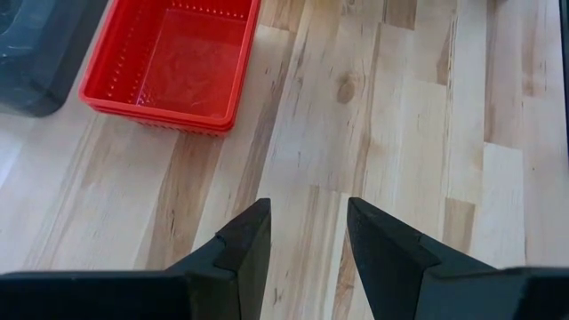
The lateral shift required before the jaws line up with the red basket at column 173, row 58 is 12.6 cm left.
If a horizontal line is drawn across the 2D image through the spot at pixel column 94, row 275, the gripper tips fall above it.
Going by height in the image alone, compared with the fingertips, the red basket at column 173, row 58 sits higher.
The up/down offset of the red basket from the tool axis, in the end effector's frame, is 5.6 cm up.
